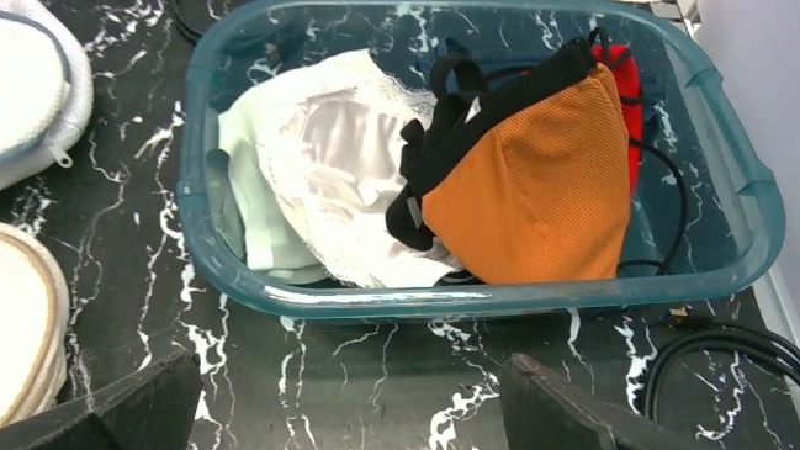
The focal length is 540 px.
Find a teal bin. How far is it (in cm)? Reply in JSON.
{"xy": [276, 36], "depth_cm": 37.7}
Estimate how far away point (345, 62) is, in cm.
37.1
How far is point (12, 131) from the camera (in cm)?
35.2
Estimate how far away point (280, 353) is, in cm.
34.6
